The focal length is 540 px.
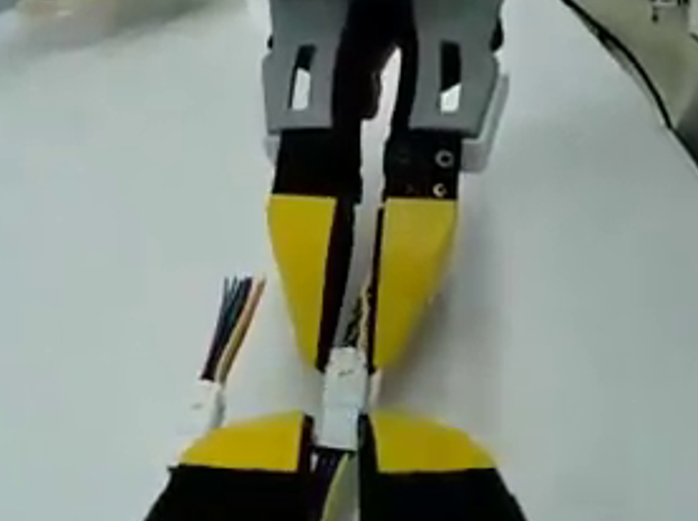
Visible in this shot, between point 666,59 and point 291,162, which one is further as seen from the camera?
point 666,59

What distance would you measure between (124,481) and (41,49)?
0.665m

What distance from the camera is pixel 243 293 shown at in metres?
0.217

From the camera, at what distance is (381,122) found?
32.6cm

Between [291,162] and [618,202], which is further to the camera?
[618,202]

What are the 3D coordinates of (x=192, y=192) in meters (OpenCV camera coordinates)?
(-0.087, -0.036, 0.285)

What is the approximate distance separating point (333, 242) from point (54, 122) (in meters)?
0.351

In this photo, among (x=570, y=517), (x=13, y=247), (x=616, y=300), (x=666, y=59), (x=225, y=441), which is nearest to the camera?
(x=225, y=441)

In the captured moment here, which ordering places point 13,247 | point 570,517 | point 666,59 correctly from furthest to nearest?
point 666,59 > point 13,247 > point 570,517

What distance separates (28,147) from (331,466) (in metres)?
0.356

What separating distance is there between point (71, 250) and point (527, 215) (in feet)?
0.756

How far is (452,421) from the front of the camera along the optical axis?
167 millimetres

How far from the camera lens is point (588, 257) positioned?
0.731 feet

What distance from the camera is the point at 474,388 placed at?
0.176 m

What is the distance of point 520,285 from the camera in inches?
8.40

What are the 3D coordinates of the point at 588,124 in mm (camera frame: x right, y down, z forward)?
(162, -87, 325)

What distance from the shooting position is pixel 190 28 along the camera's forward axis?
1.902ft

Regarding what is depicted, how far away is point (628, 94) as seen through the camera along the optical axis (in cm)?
36.4

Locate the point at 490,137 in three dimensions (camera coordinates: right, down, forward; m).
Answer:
(0.044, -0.037, 0.158)

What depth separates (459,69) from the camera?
0.522ft

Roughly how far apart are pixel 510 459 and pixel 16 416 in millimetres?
173

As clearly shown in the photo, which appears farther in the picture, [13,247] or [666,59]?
[666,59]

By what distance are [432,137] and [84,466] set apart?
15.5 cm
